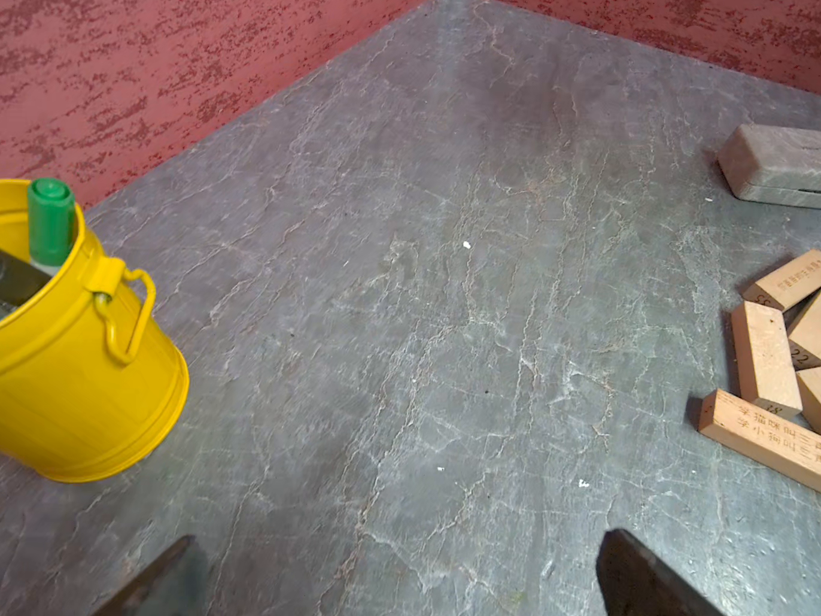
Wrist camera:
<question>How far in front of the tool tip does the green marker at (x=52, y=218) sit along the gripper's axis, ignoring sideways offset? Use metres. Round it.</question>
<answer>0.10 metres.</answer>
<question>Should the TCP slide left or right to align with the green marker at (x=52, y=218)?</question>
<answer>Left.</answer>
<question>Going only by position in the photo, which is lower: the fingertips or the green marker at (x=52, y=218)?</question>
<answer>The fingertips.</answer>
